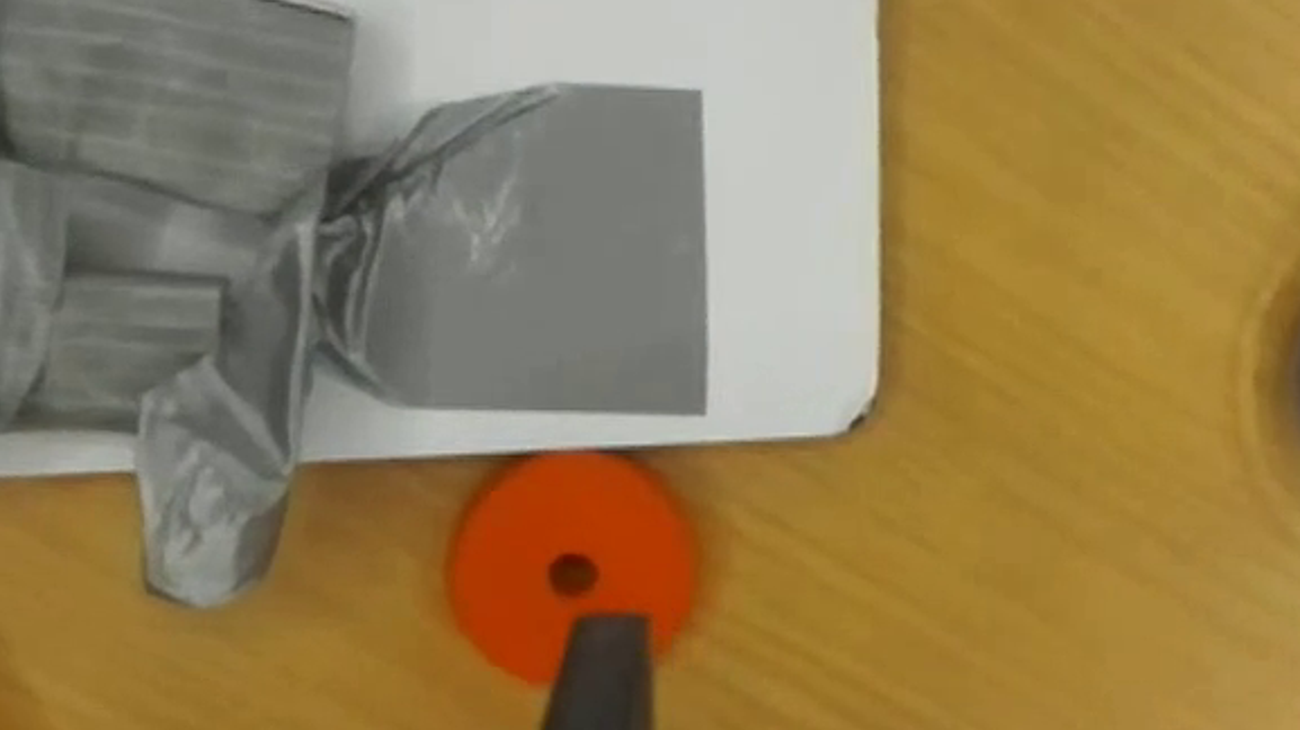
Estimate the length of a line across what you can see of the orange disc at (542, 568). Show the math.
True size ≈ 3.5 cm
Edges: (449, 595), (687, 528)
Size in the image = √((687 − 449)² + (595 − 528)²) = 247 px
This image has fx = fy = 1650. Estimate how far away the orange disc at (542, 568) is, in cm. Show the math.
Distance = focal length × true size / size in the image = 1650 × 3.5 / 247 = 23.4 cm
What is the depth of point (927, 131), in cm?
24.3
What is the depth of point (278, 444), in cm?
21.3
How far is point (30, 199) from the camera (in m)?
0.21
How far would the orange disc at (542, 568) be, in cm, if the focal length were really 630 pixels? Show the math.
Distance = focal length × true size / size in the image = 630 × 3.5 / 247 = 8.9 cm
